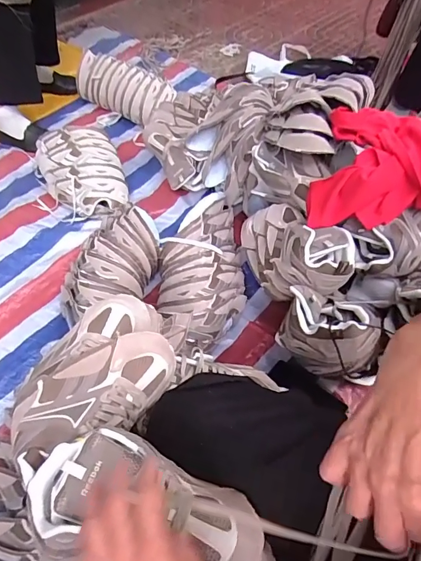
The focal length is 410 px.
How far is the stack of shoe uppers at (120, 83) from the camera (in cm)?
133.9
